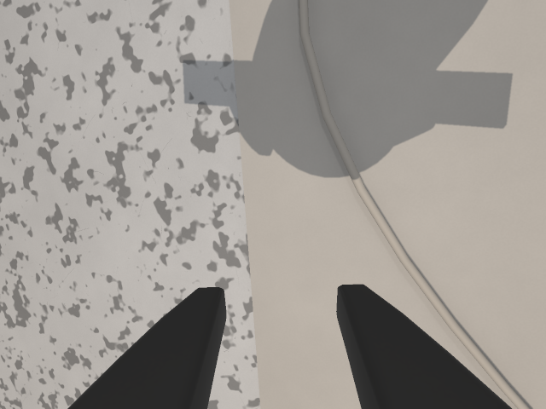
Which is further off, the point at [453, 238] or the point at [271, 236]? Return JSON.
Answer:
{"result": "point at [271, 236]"}
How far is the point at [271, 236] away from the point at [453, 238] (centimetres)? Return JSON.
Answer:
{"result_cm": 8.6}
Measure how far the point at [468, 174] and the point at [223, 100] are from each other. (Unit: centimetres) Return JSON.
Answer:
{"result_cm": 12.3}
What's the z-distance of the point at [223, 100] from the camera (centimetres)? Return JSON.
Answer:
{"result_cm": 15.9}
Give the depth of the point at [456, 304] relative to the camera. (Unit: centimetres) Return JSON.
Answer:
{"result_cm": 13.8}
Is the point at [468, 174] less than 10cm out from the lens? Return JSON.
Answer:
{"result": false}
